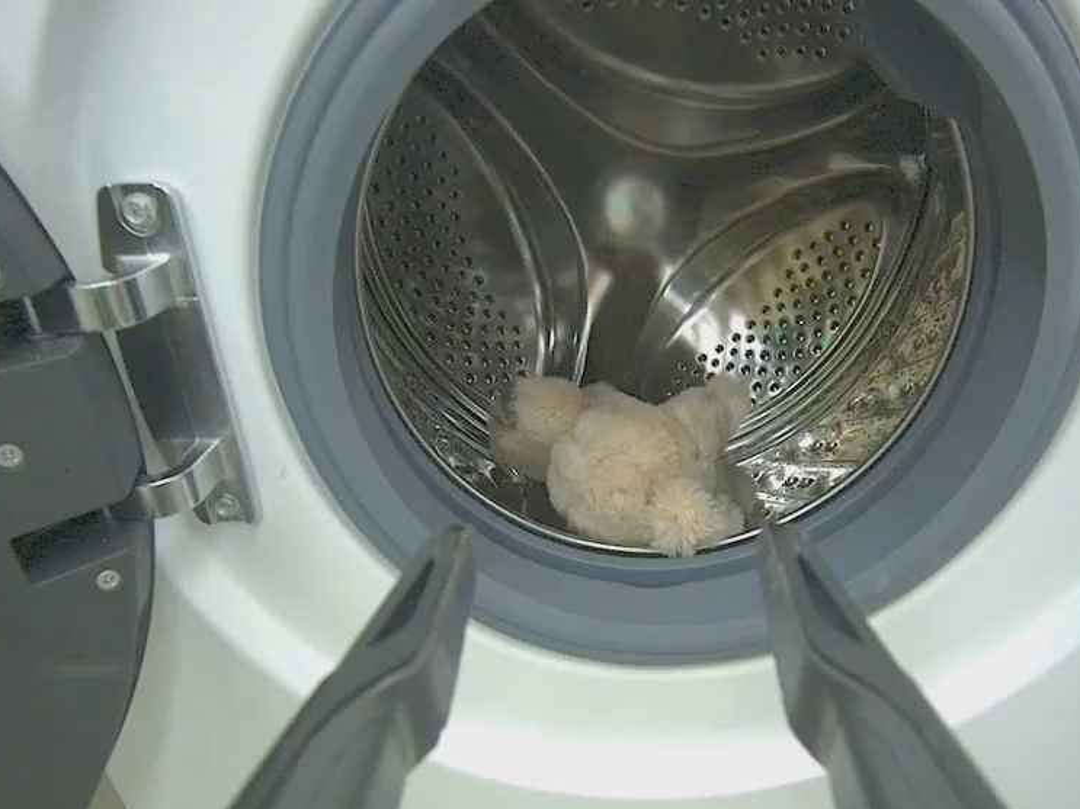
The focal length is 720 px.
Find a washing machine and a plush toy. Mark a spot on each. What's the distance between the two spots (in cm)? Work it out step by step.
Washing machine: pixel (160, 256), depth ~ 26.1 cm
Plush toy: pixel (618, 452), depth ~ 46.1 cm
Offset in the image plane ~ 17.7 cm
Depth offset = 46.1 - 26.1 = 20.0 cm
Distance = sqrt(offset in the image plane**2 + depth offset**2) = sqrt(17.7**2 + 20.0**2) = 26.7 cm
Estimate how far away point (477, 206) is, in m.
0.615
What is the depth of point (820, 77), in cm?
56.8
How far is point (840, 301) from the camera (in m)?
0.673
